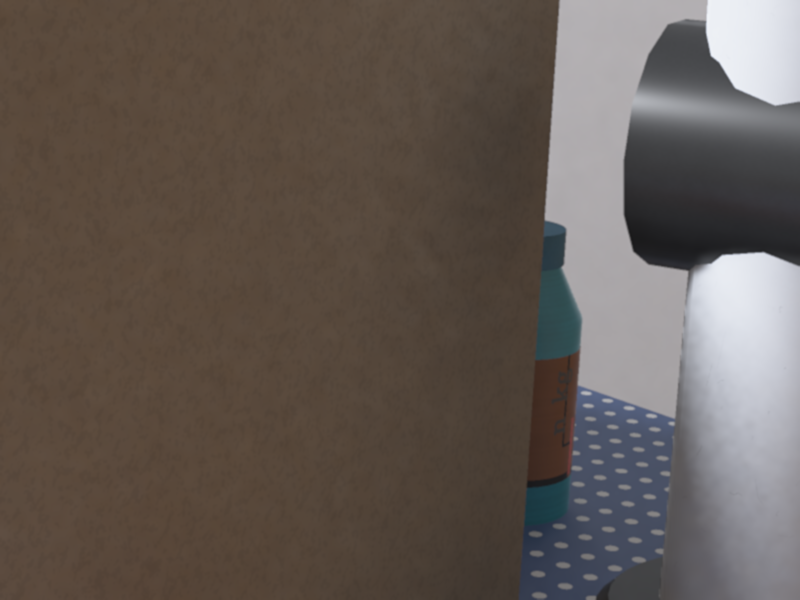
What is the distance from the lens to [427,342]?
538 millimetres

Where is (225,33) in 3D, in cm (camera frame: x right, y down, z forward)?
(-4.0, -6.1, 43.0)

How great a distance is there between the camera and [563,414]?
69.2 centimetres

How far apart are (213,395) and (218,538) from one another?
3.8cm

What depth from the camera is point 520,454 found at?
23.79 inches

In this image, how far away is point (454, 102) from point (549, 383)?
0.184m

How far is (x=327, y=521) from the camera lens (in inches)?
19.99

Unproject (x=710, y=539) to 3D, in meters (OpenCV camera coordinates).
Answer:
(0.087, 0.067, 0.523)

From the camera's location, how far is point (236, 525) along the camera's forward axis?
1.542ft

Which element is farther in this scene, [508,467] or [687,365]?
[508,467]

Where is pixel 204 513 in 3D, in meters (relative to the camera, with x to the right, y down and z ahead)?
(-0.048, 0.052, 0.457)

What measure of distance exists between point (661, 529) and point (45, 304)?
36.1cm

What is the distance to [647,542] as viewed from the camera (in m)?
0.687

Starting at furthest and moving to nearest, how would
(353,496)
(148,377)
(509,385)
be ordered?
(509,385), (353,496), (148,377)

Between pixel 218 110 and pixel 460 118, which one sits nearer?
pixel 218 110

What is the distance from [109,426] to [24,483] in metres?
0.028

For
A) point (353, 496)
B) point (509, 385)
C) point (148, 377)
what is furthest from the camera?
point (509, 385)

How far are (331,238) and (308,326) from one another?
0.077ft

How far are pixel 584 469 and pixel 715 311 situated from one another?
0.258 metres

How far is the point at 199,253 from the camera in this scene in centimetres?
43.6

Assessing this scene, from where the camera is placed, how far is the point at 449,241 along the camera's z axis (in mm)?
538

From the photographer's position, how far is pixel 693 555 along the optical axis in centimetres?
52.7
